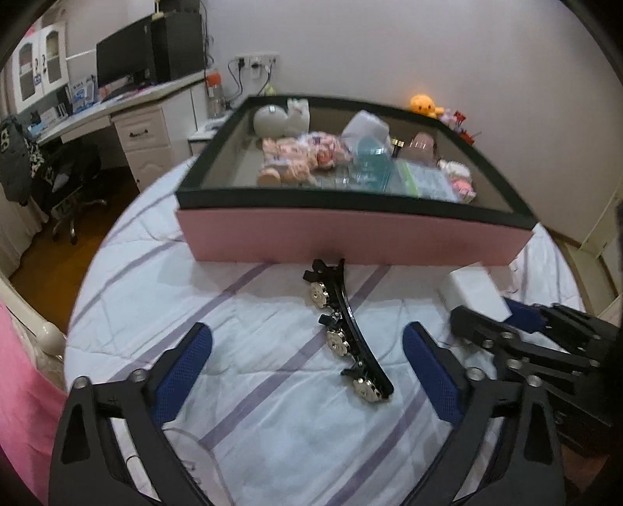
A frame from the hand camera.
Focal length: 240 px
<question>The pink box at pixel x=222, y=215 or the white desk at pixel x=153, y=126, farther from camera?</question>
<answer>white desk</answer>
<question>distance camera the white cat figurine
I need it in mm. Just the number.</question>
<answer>249</answer>
